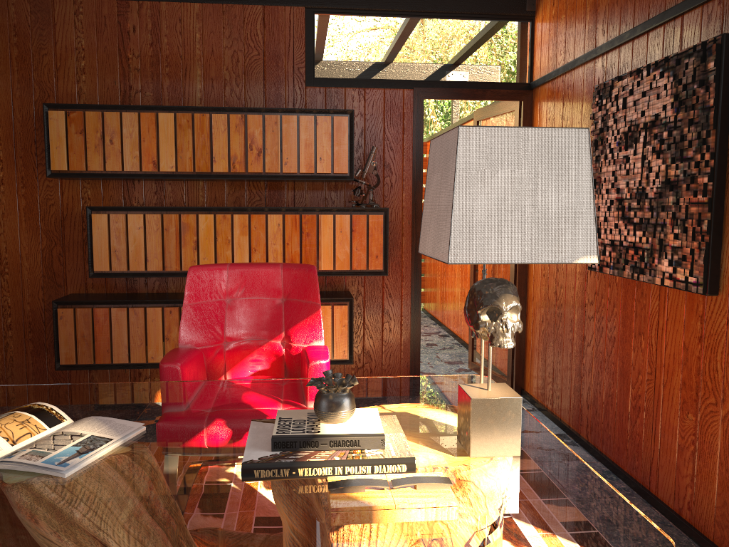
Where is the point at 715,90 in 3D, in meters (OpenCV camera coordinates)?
(1.16, -0.61, 2.10)

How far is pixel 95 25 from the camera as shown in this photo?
3603 millimetres

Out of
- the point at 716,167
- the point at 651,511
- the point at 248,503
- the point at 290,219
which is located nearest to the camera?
the point at 248,503

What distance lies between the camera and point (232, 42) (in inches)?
145

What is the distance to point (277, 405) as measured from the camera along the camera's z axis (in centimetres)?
182

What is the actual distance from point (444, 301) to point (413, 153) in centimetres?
270

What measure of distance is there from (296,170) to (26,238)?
165 cm

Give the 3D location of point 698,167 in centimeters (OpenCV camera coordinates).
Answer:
(116, -37, 220)

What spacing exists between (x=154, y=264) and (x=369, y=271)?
3.92ft

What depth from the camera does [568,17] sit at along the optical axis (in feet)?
11.1

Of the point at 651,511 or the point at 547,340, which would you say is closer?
the point at 651,511

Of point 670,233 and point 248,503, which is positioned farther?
point 670,233

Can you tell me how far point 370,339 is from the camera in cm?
396

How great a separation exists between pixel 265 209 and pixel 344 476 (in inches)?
95.7

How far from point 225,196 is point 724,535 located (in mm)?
2949

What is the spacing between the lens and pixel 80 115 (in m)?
3.34

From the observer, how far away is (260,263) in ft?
9.31

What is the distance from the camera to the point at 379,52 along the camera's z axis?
3.80m

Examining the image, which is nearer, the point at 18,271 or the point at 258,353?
the point at 258,353

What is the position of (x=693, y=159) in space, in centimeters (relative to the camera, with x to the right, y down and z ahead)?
(115, -40, 222)

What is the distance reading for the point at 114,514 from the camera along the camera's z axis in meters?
1.17

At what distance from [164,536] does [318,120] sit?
8.90ft

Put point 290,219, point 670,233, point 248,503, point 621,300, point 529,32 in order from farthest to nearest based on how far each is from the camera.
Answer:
point 529,32 > point 290,219 > point 621,300 > point 670,233 > point 248,503
